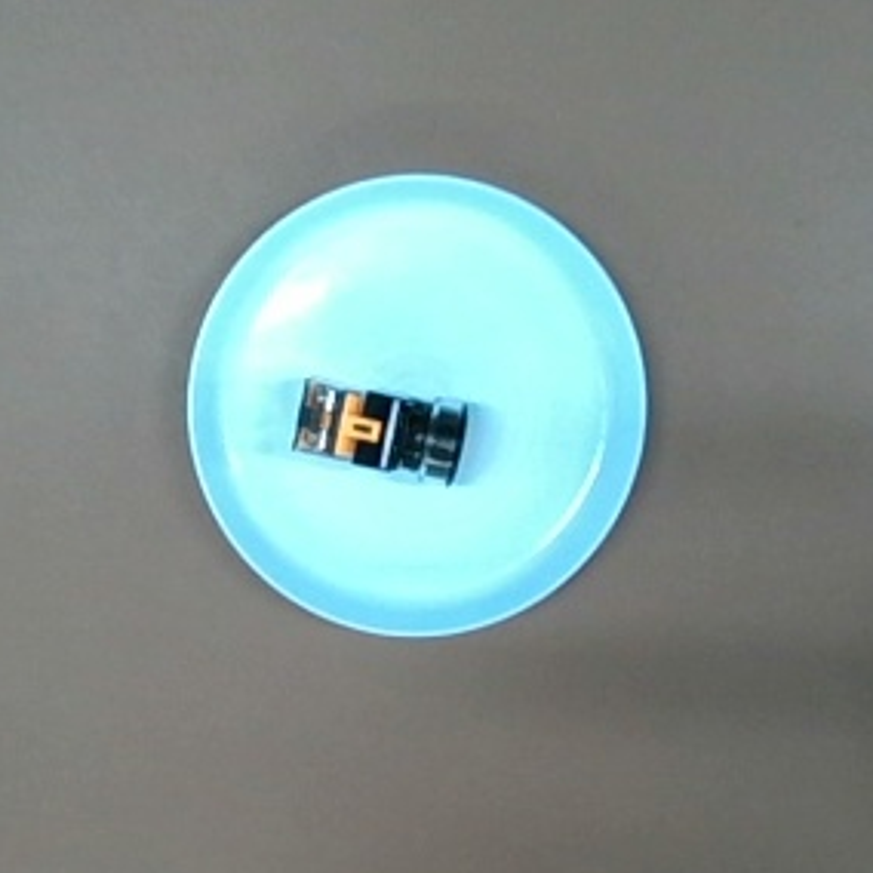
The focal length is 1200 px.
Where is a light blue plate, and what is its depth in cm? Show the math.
Position in the image: (416, 287)
Opposite edges: (416, 176), (416, 634)
Span in the image = 634 - 176 = 458 px
Actual span: about 18.6 cm
Distance = focal length * actual span / span in the image = 1200 * 18.6 / 458 = 48.7 cm
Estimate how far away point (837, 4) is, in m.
0.460
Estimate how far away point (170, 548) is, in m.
0.521
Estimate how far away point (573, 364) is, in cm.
48.7
